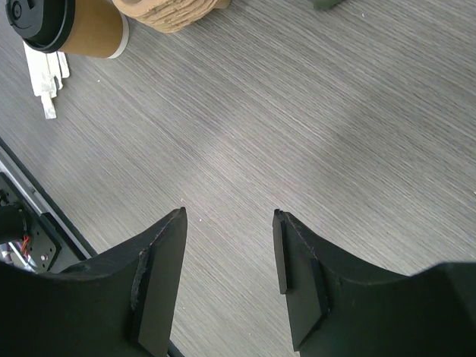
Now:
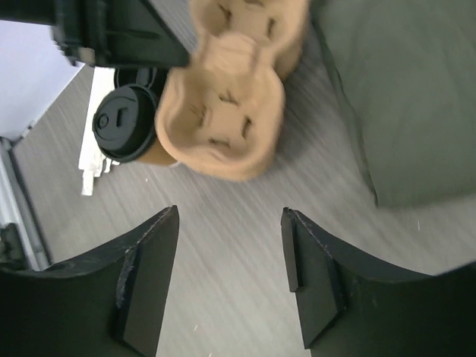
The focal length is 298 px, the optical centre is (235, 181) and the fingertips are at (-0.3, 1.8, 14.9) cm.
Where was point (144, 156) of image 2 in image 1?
[72, 38]
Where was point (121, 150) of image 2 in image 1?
[45, 34]
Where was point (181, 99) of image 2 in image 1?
out of view
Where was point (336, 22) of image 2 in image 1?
out of view
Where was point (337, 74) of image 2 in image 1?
out of view
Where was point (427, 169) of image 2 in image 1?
out of view
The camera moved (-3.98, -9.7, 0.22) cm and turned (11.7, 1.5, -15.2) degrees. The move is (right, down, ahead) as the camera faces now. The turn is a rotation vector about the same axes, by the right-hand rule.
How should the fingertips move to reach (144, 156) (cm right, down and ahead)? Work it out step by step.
Match in image 1: (72, 38)
Lens distortion: small
With the camera's turn undone = (72, 38) rotated by (-11.7, -1.5, 15.2) degrees = (109, 70)
Disparity in y = 70 - 156 = -86 px
Pixels from centre = 70 - 181 = -111 px
Depth = (focal length × move down - pixels from centre × move ahead) / disparity = (298 × (-9.7) - (-111) × 0.22) / (-86) = (-2890.6 - (-24.42)) / (-86) = -2866.18 / (-86) = 33.3 cm
Right of the camera = (x - centre x) × depth / focal length = (144 - 235) × 33.3 / 298 = -10.2 cm
Down from the camera = (y - centre y) × depth / focal length = (156 - 181) × 33.3 / 298 = -2.8 cm
Offset = (right, down, depth) - fingertips = (-10.2, -2.8, 33.3) - (-0.3, 1.8, 14.9) = (-9.9, -4.6, 18.4) cm
Between the fingers? no
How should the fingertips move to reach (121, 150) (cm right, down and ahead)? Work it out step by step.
Match in image 1: (45, 34)
Lens distortion: small
With the camera's turn undone = (45, 34) rotated by (-11.7, -1.5, 15.2) degrees = (86, 61)
Disparity in y = 61 - 150 = -89 px
Pixels from centre = 61 - 181 = -120 px
Depth = (focal length × move down - pixels from centre × move ahead) / disparity = (298 × (-9.7) - (-120) × 0.22) / (-89) = (-2890.6 - (-26.4)) / (-89) = -2864.2 / (-89) = 32.2 cm
Right of the camera = (x - centre x) × depth / focal length = (121 - 235) × 32.2 / 298 = -12.3 cm
Down from the camera = (y - centre y) × depth / focal length = (150 - 181) × 32.2 / 298 = -3.3 cm
Offset = (right, down, depth) - fingertips = (-12.3, -3.3, 32.2) - (-0.3, 1.8, 14.9) = (-12.0, -5.1, 17.3) cm
Between the fingers? no
